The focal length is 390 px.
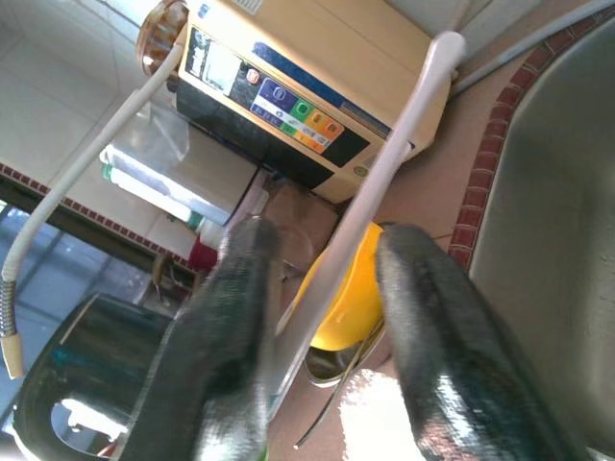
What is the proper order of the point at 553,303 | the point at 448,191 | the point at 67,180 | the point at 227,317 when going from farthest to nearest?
the point at 67,180, the point at 448,191, the point at 553,303, the point at 227,317

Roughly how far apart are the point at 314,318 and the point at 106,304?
1.535 feet

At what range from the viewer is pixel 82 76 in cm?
94.5

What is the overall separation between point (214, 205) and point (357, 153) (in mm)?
226

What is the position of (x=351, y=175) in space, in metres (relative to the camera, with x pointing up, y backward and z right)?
(0.061, -0.473, 0.057)

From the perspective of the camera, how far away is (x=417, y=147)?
38.7 centimetres

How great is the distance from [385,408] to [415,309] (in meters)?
0.18

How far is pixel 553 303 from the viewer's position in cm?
30.9

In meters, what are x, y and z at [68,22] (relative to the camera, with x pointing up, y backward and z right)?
(0.414, -0.785, -0.483)

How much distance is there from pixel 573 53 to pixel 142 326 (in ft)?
1.74

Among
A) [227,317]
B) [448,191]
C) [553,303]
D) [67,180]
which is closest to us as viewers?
[227,317]

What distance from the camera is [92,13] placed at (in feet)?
2.37

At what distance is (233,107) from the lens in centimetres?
45.3

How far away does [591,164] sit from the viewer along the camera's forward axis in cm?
34.5

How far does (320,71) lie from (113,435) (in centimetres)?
47.8

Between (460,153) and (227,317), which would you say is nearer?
(227,317)

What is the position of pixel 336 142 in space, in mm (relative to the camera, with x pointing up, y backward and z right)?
(91, -428, 36)

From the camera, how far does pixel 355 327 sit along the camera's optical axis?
0.30 m

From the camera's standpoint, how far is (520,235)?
0.31 metres

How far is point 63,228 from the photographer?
2.966 ft

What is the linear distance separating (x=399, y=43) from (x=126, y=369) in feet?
1.58

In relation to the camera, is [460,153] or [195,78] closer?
[460,153]

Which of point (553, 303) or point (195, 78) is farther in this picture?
point (195, 78)
